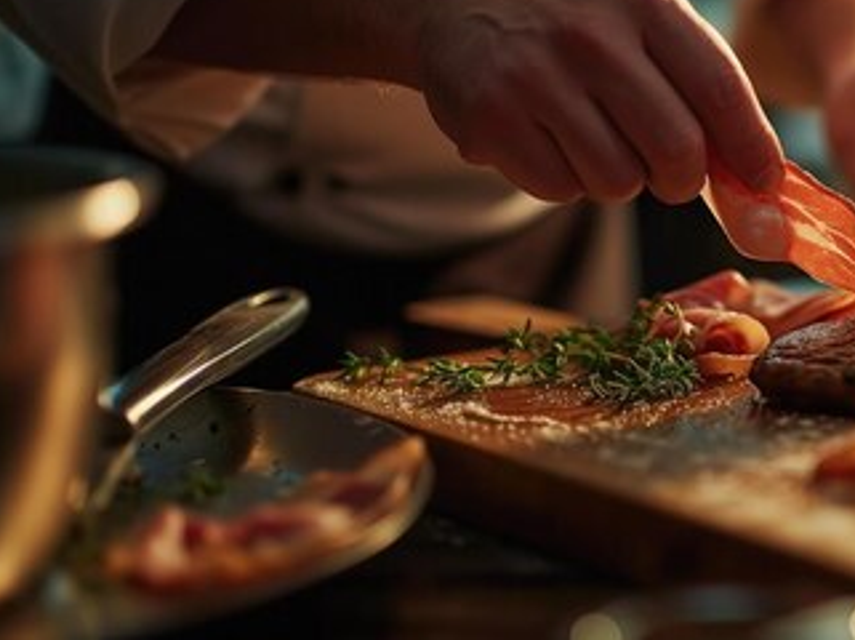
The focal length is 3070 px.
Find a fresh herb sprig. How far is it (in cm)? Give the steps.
Position in the image: (563, 361)
Opposite edges: (342, 372), (693, 356)
Size in the image = sqrt((693 - 342)**2 + (372 - 356)**2) = 351 px
Real size ~ 13.5 cm
Depth = focal length * real size / size in the image = 3070 * 13.5 / 351 = 118.1 cm
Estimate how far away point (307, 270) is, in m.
1.510
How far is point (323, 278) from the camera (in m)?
1.514
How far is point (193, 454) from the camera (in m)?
1.066
